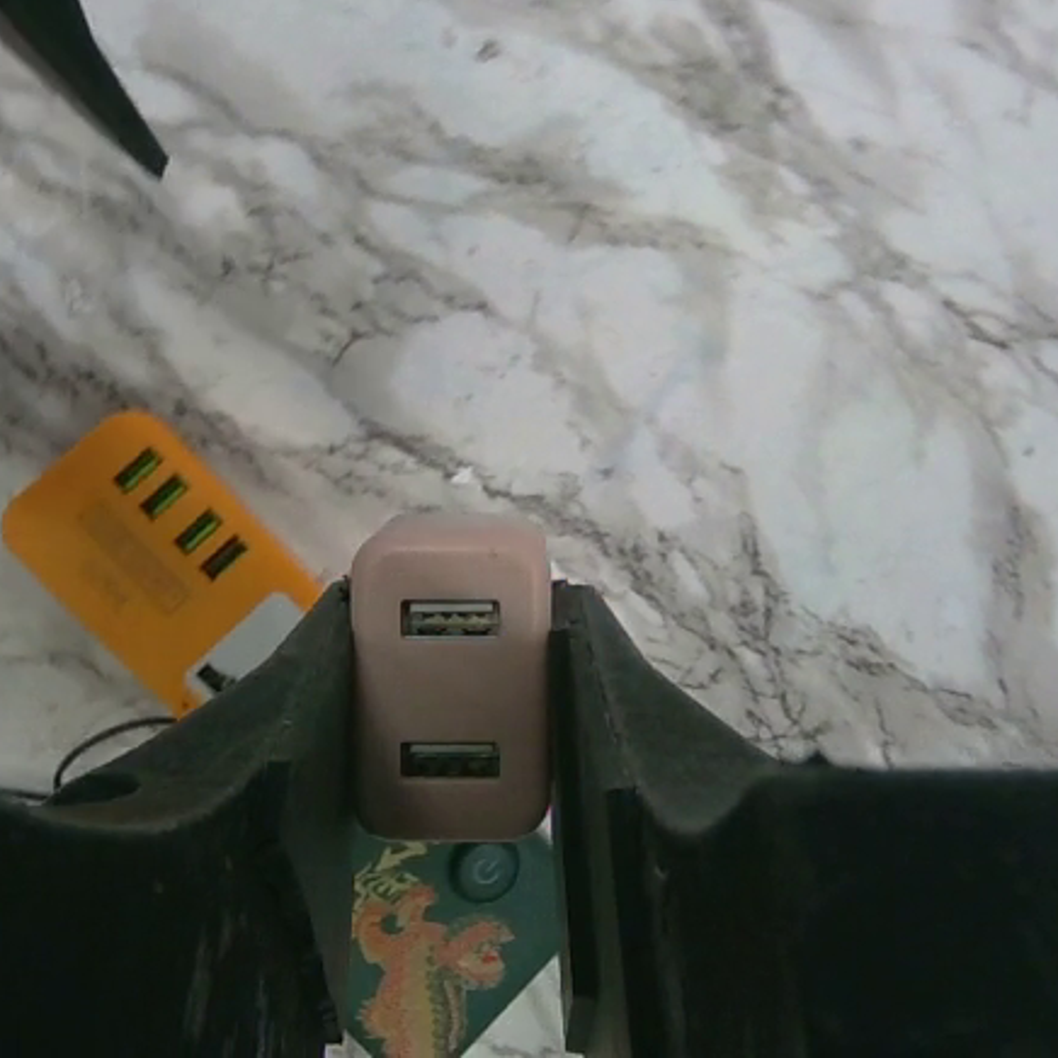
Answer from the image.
Need the beige-pink two-port USB charger plug's length.
A) 2.0 centimeters
B) 4.1 centimeters
C) 8.7 centimeters

B) 4.1 centimeters

How far does the camera sit from the green block?
A) 35.8 centimeters
B) 19.8 centimeters

B) 19.8 centimeters

Please tell me the depth of the beige-pink two-port USB charger plug as seen from the camera.
A) 3.6 centimeters
B) 11.9 centimeters
C) 6.5 centimeters

B) 11.9 centimeters

How wide is the beige-pink two-port USB charger plug from the gripper's point of view in cm?

2.4 centimeters

Give me the range from the camera to the strip.
A) 24.4 centimeters
B) 14.0 centimeters
C) 8.0 centimeters

A) 24.4 centimeters

